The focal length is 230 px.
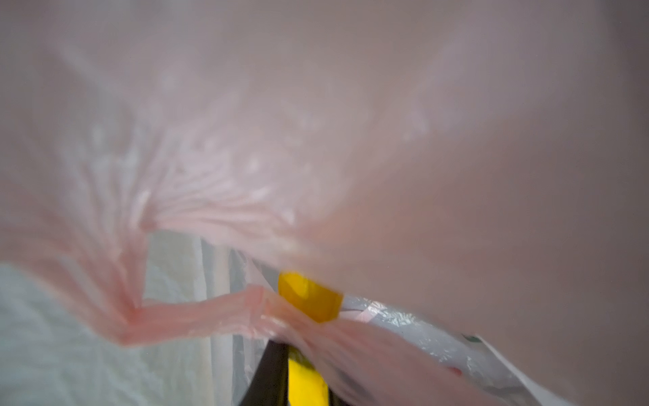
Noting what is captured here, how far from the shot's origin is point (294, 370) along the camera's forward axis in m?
0.077

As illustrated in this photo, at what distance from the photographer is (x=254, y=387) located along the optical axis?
63 mm

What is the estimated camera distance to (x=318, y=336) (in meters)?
0.080

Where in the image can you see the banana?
[308,295]

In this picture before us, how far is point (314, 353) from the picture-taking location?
0.075 m

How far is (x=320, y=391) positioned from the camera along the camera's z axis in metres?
0.071

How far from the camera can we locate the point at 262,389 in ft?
0.204
